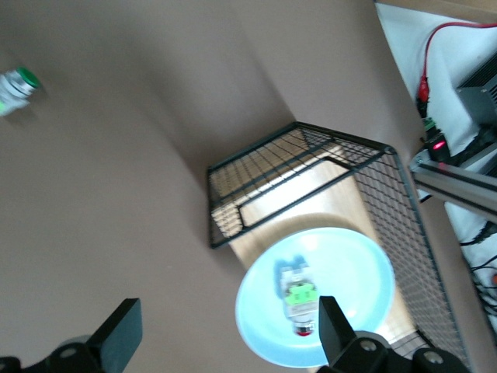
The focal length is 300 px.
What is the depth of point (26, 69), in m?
0.38
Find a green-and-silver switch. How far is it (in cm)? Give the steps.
Position in the image: (15, 86)
Edge pixels: (20, 67), (20, 108)
Size in the image = 108 - 67 = 41 px
Actual size ≈ 4.9 cm
Distance from the camera = focal length · actual size / size in the image = 300 · 4.9 / 41 = 35.9 cm
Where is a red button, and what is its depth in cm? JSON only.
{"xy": [300, 304], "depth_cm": 33.0}
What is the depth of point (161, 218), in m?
0.47
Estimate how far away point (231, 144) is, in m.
0.45
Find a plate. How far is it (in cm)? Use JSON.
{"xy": [353, 268], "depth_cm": 35.5}
